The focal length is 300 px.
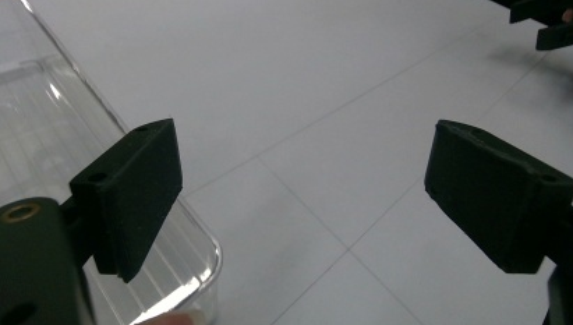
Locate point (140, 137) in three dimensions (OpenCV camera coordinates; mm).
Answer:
(-41, -7, 83)

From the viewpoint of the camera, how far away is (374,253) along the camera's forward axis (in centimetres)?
19.3

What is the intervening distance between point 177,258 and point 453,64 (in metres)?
0.372

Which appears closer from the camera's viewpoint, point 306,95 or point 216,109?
point 216,109

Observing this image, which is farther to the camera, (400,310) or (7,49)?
(7,49)

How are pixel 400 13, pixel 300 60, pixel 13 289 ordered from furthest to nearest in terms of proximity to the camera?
pixel 400 13 > pixel 300 60 > pixel 13 289

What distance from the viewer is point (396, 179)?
0.236 metres

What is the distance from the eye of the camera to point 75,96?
229 millimetres

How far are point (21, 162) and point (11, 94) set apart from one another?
0.234 feet

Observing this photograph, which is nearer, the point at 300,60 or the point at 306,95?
the point at 306,95

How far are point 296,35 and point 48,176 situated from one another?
0.270 meters

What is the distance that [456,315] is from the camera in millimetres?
178

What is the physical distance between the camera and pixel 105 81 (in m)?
0.245

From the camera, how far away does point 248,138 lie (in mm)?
233

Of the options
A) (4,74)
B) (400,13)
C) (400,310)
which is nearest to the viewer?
(400,310)

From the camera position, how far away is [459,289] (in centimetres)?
18.9

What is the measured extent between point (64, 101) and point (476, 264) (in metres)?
0.317

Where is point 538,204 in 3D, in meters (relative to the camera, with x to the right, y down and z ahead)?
(0.055, 0.009, 0.066)

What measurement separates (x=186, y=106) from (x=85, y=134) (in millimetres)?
73

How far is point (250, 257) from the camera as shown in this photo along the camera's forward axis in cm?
17.6

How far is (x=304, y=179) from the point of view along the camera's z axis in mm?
219

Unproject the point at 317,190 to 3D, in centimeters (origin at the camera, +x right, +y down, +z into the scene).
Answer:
(2.2, 2.0, 21.5)
